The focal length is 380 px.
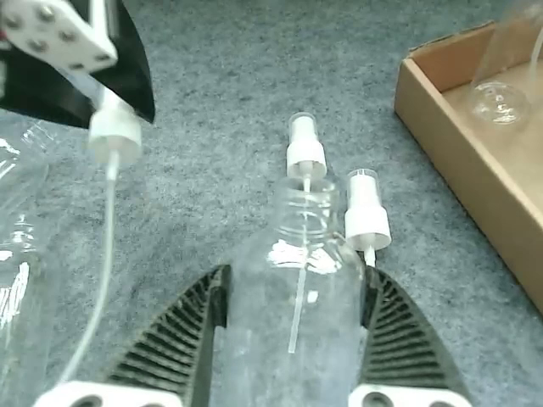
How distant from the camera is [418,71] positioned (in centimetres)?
20.7

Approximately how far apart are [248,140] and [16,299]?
6.31 inches

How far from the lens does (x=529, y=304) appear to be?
0.603 ft

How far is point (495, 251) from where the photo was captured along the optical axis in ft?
0.648

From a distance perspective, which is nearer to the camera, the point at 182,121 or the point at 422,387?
the point at 422,387

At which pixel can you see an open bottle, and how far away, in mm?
[293, 228], 113 mm

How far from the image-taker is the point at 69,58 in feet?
0.425

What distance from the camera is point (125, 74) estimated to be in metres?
0.153

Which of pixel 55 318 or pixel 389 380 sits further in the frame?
pixel 55 318

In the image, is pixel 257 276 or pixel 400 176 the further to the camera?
pixel 400 176

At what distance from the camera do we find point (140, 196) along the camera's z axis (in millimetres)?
235

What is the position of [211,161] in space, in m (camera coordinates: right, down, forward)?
(-0.044, -0.027, 0.242)

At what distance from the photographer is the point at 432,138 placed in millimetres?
213

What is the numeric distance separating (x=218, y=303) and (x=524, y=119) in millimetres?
221

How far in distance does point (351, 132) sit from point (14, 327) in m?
0.221

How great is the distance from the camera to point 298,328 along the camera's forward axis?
10.6 cm

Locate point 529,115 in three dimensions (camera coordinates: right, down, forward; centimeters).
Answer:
(15.1, -5.4, 23.3)

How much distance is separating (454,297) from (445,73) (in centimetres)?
13.5
